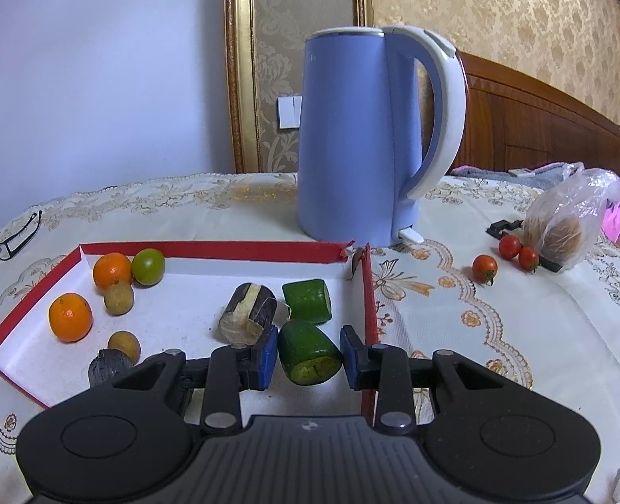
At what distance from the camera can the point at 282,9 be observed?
60.8 cm

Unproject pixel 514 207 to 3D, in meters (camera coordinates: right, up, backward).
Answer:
(0.354, 0.080, -0.426)

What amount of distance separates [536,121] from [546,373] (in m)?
1.183

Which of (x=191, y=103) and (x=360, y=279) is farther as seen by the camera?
(x=191, y=103)

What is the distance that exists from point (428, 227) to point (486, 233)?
0.270 ft

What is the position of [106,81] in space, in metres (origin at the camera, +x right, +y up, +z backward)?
(-0.629, 0.537, -0.657)

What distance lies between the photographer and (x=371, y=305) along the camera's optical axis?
0.626 feet

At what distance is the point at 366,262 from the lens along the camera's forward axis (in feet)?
0.754

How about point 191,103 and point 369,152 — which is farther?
point 191,103

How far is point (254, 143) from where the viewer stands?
2.527ft

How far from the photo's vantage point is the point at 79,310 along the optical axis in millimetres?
191

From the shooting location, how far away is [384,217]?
30.1 centimetres

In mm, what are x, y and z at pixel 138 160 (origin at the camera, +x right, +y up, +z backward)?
(-543, 294, -808)

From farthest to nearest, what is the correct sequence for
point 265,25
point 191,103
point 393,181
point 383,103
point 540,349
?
point 191,103 > point 265,25 > point 393,181 > point 383,103 > point 540,349

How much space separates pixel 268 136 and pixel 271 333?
0.753 meters

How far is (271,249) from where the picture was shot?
0.261 meters

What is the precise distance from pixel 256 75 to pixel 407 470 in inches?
33.07

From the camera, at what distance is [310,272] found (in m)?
0.263

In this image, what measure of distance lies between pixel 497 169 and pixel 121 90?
4.172ft

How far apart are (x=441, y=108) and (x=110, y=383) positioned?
0.876 ft

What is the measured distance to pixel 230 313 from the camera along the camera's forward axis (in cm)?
18.8

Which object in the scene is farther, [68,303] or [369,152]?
[369,152]

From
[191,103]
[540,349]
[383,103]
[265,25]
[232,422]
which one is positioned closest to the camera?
[232,422]
